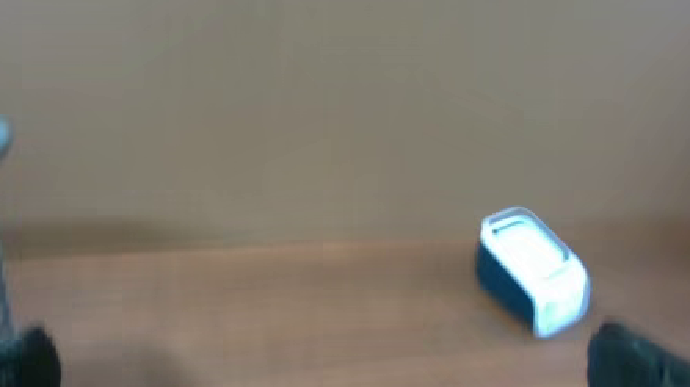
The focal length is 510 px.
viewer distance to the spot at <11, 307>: 0.600 m.
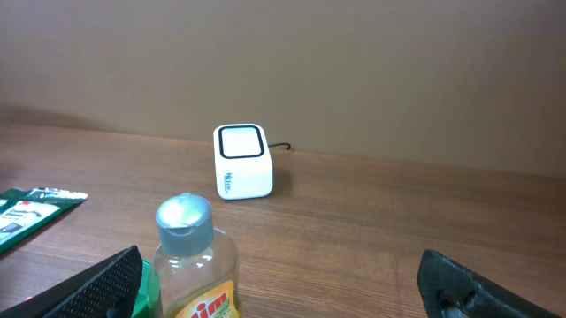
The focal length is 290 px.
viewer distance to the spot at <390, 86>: 0.560 m.
